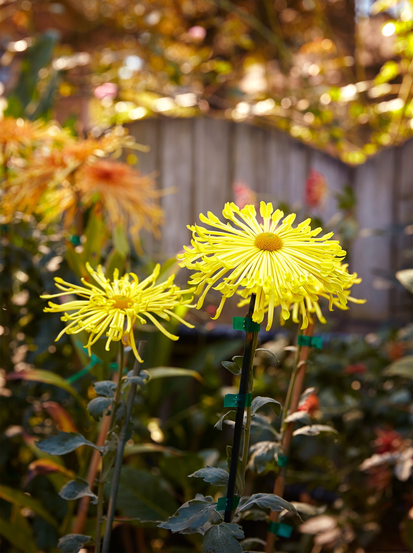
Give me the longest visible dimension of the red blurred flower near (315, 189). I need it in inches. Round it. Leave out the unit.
3

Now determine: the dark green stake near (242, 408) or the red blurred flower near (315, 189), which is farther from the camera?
red blurred flower

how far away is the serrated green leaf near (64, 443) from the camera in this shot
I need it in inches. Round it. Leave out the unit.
24

